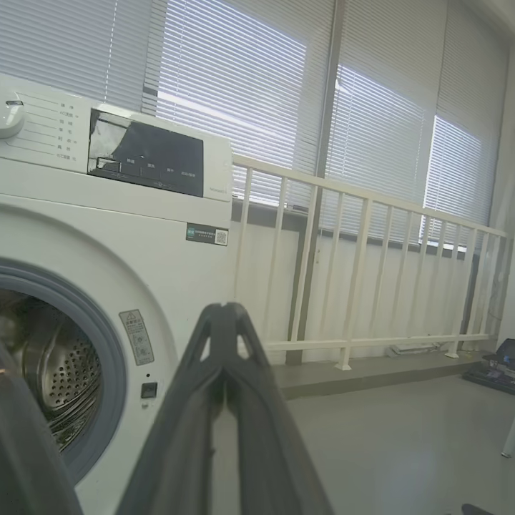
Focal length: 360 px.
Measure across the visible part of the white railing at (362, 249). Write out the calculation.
Real span ~ 73.8 cm
Endpoints: (338, 348), (377, 193)
Span in pixels = sqrt((377 - 338)**2 + (348 - 193)**2) = 160 px
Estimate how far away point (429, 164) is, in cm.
196.6
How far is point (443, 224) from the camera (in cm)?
186.4
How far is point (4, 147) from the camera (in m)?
0.35
